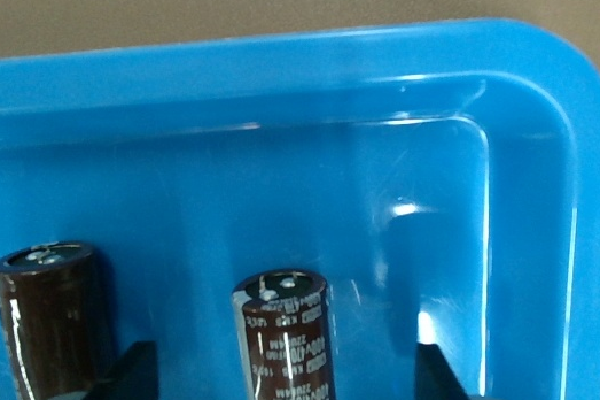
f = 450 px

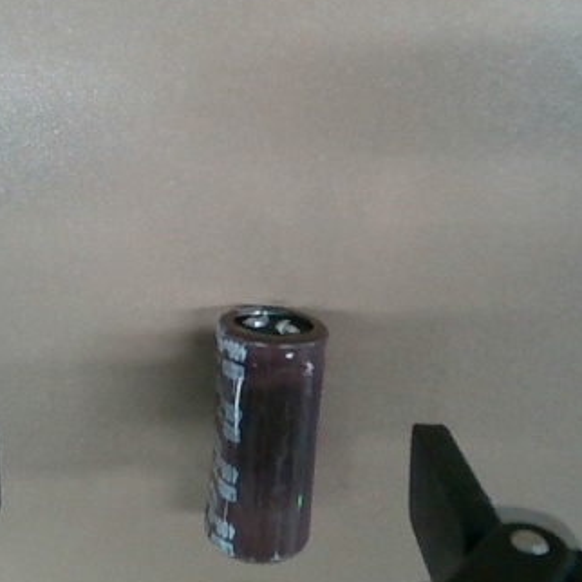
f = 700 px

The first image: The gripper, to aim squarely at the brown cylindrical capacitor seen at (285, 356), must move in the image up.
